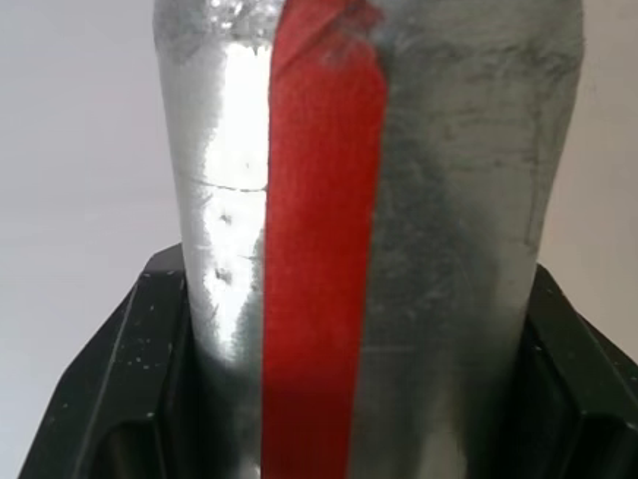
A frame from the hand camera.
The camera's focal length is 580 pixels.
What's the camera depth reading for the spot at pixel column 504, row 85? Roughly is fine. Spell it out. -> fifty-five millimetres
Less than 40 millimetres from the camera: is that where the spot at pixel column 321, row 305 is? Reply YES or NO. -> NO
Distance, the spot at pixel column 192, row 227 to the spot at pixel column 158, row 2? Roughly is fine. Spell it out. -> twenty-five millimetres
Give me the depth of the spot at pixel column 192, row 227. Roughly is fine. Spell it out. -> sixty-two millimetres
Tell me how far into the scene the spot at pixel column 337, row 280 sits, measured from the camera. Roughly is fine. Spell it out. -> fifty-seven millimetres
